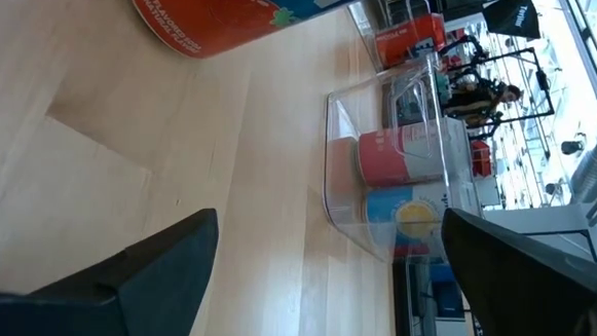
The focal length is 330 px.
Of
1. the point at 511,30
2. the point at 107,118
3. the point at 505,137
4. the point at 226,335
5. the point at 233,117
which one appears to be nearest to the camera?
the point at 107,118

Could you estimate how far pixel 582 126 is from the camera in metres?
3.412

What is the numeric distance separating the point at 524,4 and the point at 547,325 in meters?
3.068

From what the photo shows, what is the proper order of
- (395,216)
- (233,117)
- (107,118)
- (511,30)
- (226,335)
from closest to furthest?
(107,118) → (226,335) → (233,117) → (395,216) → (511,30)

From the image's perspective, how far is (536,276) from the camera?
0.236 feet

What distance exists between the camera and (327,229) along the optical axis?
11.67 inches

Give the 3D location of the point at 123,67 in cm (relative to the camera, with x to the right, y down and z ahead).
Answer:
(-7.2, -4.2, 13.8)

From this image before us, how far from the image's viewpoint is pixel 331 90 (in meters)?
0.373

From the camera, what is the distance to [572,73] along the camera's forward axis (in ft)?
11.334

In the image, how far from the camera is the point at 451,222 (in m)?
0.106

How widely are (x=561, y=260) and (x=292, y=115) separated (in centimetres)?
21.9

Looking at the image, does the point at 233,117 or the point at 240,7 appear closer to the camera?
the point at 240,7

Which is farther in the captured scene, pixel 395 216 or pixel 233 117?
pixel 395 216

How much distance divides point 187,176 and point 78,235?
0.183 feet

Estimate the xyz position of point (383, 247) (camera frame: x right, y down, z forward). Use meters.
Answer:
(0.099, 0.092, 0.385)

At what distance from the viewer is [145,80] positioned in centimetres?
14.7

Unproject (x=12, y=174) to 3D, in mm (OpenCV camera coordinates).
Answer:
(-84, 2, 97)

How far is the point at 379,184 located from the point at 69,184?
1.067 feet

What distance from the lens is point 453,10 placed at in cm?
314.5

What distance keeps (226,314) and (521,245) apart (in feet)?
0.448

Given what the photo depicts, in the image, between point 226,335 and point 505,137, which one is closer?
point 226,335

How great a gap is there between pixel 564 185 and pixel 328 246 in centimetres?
425.5

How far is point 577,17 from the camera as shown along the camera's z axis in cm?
335.1
